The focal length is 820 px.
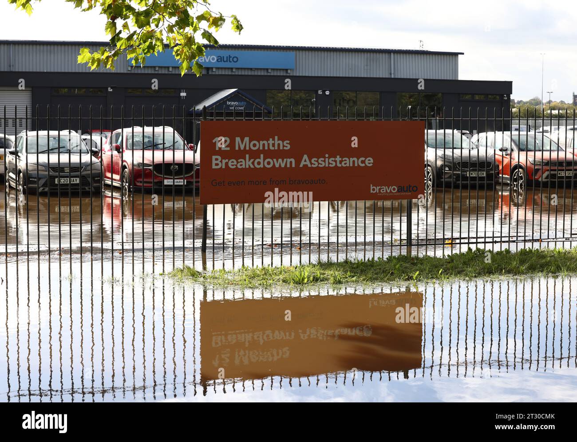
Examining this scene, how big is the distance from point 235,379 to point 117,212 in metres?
11.5

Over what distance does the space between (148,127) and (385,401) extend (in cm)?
2020

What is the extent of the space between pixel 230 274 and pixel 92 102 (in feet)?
133

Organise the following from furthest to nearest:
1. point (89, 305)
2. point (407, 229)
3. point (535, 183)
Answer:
1. point (535, 183)
2. point (407, 229)
3. point (89, 305)

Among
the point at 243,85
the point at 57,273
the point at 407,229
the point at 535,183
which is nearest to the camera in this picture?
the point at 57,273

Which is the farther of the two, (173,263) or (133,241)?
(133,241)

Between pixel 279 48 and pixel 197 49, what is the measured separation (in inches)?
1799

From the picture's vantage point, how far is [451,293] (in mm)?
8977

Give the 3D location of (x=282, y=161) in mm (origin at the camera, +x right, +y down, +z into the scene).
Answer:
(-79, -783, 10906)

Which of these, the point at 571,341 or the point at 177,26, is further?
the point at 177,26

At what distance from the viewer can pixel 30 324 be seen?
7508 mm

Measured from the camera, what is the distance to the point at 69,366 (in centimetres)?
635

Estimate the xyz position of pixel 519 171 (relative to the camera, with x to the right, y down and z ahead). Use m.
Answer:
(5.78, -1.24, 20.69)

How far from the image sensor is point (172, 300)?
857 cm

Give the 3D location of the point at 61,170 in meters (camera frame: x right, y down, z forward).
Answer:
(-5.44, -1.20, 19.81)

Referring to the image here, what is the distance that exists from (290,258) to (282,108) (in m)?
2.10

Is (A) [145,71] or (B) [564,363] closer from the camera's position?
(B) [564,363]

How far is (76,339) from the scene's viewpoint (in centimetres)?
705

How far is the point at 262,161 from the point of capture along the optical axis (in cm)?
1087

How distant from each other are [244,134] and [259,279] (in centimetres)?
220

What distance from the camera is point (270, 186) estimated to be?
35.7ft

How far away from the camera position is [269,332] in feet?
24.2

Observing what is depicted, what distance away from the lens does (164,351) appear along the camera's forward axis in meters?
6.77
